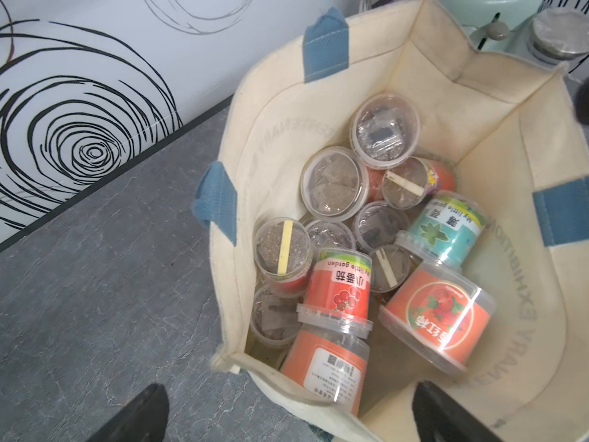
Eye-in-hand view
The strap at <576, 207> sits 0.217 meters from the gripper's fingertips.
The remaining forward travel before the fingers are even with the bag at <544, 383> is 0.058 meters.
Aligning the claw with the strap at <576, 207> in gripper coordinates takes 0.188 meters right and 0.028 meters up.
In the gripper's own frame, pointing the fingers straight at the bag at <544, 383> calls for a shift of 0.171 meters right and 0.071 meters down.
